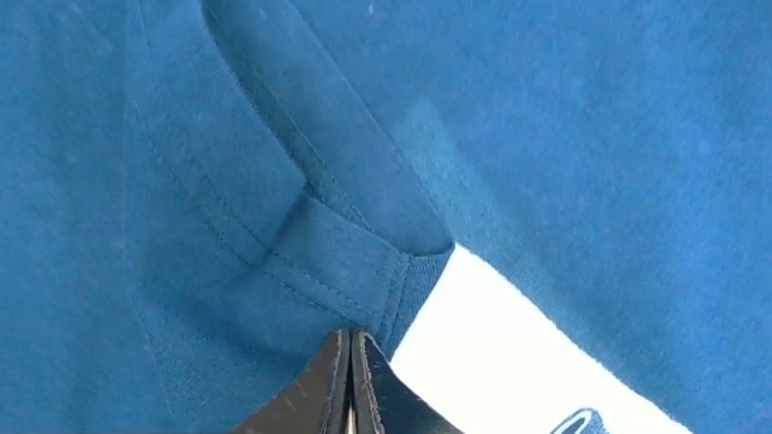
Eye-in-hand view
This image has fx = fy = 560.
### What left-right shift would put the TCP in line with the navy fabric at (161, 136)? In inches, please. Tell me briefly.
Estimate: 1.9in left.

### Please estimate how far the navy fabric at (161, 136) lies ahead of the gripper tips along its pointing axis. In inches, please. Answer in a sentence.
The navy fabric at (161, 136) is 1.5in ahead.

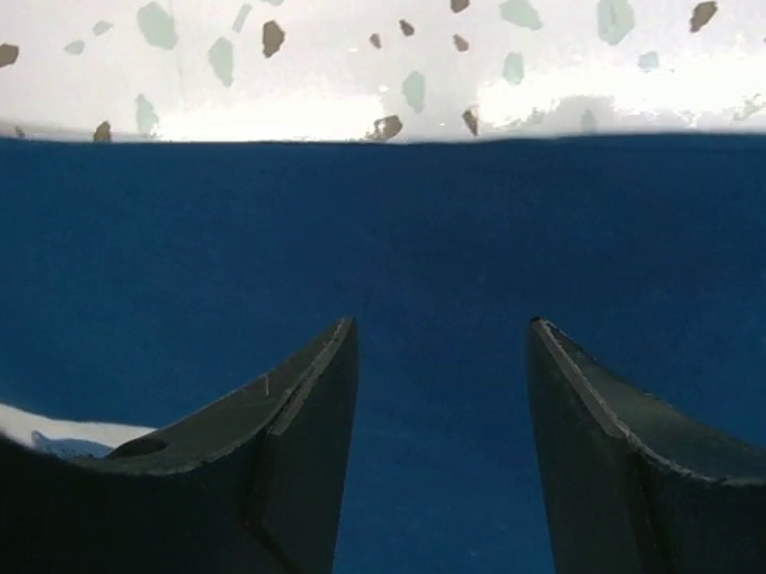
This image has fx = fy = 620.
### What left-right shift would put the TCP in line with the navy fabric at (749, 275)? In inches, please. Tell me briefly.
Estimate: 4.1in right.

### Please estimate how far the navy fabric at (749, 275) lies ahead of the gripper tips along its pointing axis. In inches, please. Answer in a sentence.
The navy fabric at (749, 275) is 1.9in ahead.

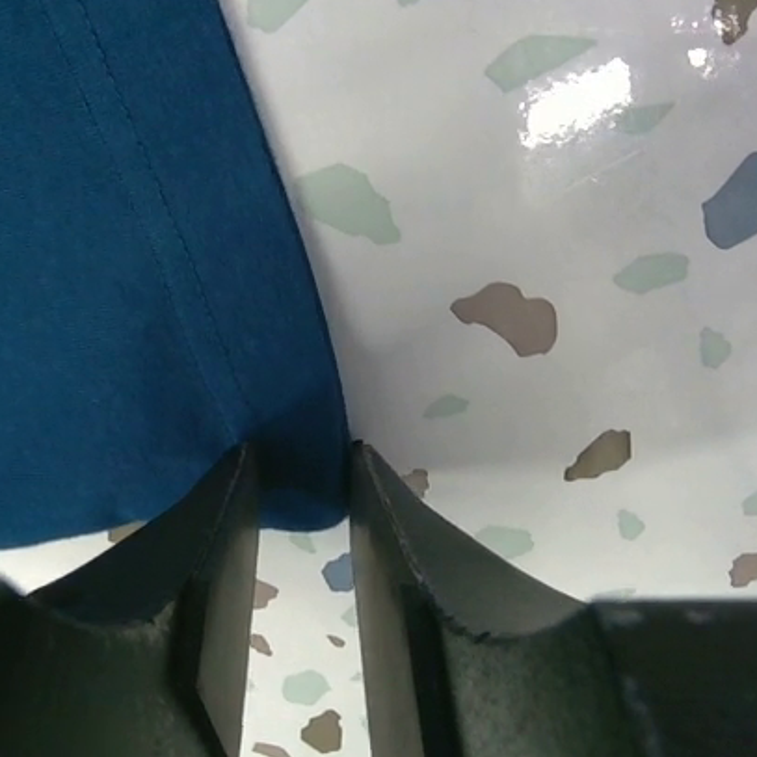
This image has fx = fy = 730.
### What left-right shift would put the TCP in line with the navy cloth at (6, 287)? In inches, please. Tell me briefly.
Estimate: 2.2in left.

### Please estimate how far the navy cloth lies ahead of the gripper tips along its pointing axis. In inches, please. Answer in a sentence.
The navy cloth is 0.8in ahead.

